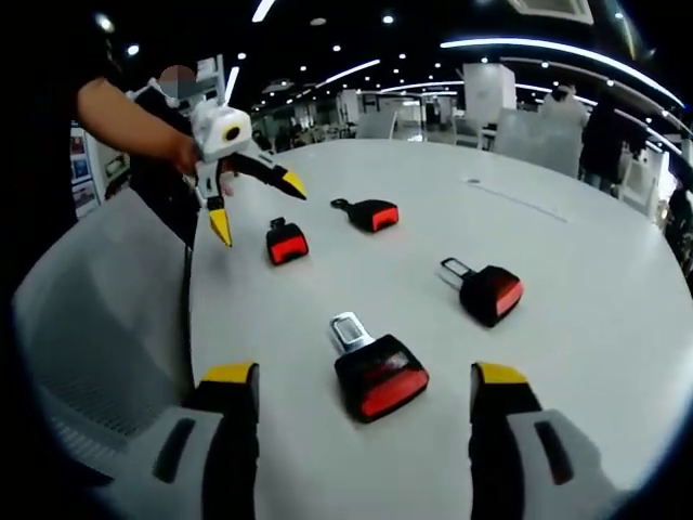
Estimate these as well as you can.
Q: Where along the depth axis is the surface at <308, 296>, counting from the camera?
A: The surface at <308, 296> sits about 0.226 metres away.
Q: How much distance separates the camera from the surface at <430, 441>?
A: Estimated at 0.103 metres.
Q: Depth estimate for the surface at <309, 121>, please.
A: Maybe 5.493 metres.
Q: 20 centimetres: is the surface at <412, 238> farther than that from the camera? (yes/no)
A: yes
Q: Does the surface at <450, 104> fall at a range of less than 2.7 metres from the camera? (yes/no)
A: no
